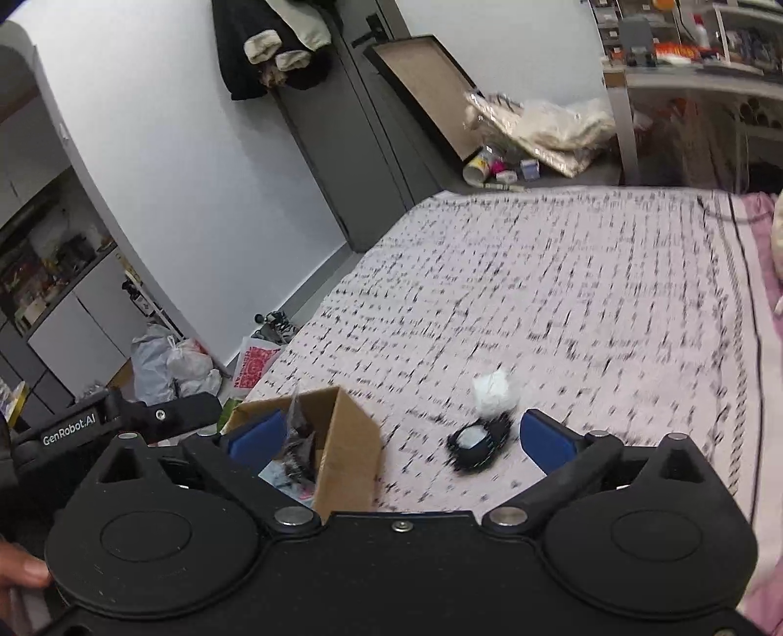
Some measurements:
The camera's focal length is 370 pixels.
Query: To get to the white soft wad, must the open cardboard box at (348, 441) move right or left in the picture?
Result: right
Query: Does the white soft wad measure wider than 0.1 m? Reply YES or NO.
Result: NO
